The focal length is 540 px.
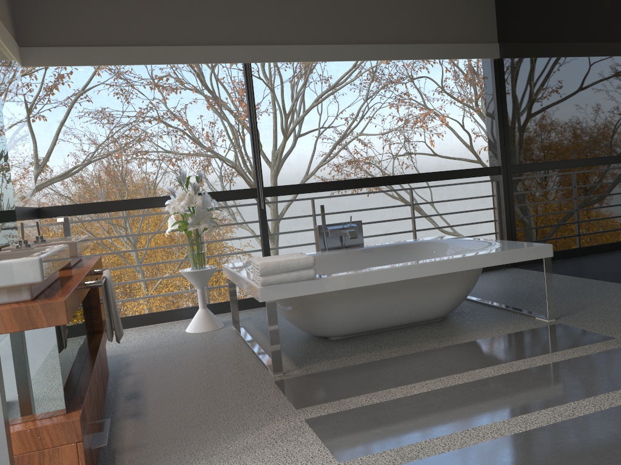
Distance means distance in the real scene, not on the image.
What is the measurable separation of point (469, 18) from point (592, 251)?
101 inches

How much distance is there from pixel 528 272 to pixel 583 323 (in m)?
1.96

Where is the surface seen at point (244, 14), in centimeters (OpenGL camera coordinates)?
(-58, 187, -472)

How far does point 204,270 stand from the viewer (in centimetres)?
412

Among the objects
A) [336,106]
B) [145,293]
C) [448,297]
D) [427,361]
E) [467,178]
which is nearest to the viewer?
[427,361]

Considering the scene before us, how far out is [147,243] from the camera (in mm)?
36802

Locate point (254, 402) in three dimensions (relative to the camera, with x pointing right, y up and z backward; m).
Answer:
(-0.27, -0.85, -2.59)

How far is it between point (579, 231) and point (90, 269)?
4063 millimetres

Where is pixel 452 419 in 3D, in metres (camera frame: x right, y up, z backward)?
(0.58, -0.79, -2.21)

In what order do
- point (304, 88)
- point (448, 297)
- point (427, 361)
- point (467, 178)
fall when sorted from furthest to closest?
point (304, 88) > point (467, 178) > point (448, 297) > point (427, 361)

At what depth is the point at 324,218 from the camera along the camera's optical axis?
174 inches

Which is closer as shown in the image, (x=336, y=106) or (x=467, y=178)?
(x=336, y=106)

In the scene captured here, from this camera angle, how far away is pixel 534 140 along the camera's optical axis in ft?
17.0

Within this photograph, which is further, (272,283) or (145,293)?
(145,293)

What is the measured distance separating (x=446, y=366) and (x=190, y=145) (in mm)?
4446

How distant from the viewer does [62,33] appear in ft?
14.0

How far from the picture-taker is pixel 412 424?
86.5 inches

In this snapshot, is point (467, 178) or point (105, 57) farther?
point (467, 178)

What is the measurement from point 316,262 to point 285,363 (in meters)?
1.17

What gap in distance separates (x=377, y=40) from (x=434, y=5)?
0.73 m

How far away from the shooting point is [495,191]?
954cm

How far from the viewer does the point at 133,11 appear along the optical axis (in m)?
4.44

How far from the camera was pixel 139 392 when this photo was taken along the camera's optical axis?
2.91 metres
